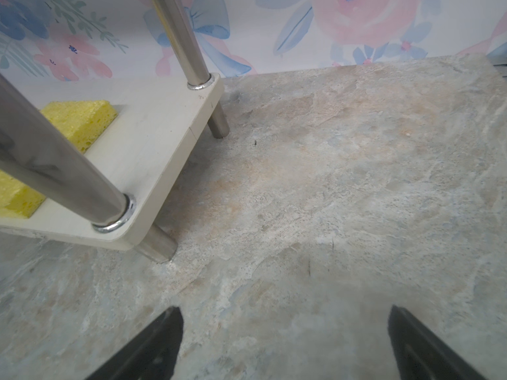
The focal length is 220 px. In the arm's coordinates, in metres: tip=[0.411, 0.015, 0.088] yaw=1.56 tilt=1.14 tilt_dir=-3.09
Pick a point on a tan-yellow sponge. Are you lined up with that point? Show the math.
Tan-yellow sponge: at (82, 119)
Where the gripper would land if it went straight down: (297, 343)
Gap right in the image ≈ -0.187 m
Gap up in the image ≈ 0.161 m
Image right, in the arm's axes = (cos(yaw), sin(yaw)) = (cos(1.56), sin(1.56)) = (0.011, 1.000)
Image up, in the arm's axes = (-sin(yaw), cos(yaw)) = (-1.000, 0.011)
Move = gap right · image right + gap up · image up = -0.187 · (0.011, 1.000) + 0.161 · (-1.000, 0.011) = (-0.163, -0.185) m
Goal = tip + move = (0.411, 0.015) + (-0.163, -0.185) = (0.248, -0.170) m
Distance to move = √((-0.163)² + (-0.185)²) = 0.247 m
Lined up (within 0.02 m)? 0.247 ≥ 0.02, so no
